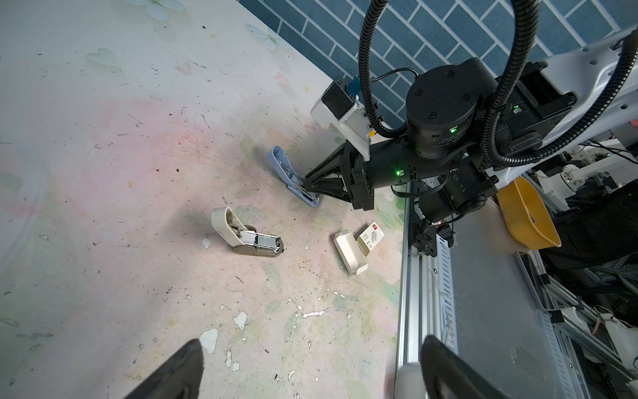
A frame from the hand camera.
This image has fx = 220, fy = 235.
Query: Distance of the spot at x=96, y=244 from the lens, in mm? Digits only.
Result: 222
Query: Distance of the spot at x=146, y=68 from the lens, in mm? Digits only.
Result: 338
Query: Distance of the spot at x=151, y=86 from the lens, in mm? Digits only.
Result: 328
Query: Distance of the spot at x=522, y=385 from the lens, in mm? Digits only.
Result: 427
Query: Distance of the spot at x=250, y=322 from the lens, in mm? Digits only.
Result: 255
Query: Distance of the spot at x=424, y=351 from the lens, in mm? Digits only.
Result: 88
